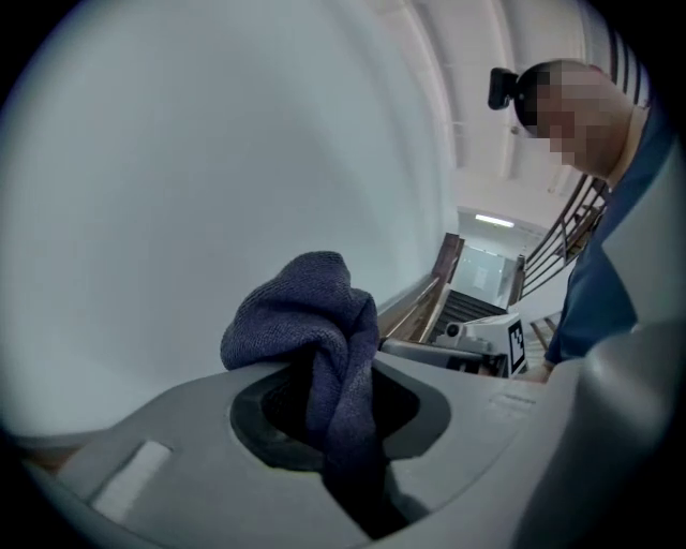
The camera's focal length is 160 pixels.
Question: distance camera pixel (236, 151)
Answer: 147 mm.

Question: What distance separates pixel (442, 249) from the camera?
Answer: 1330 mm.

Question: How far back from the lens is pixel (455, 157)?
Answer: 3163 mm.

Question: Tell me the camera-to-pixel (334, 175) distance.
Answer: 269 mm.

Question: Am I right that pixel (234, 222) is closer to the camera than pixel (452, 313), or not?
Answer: Yes.

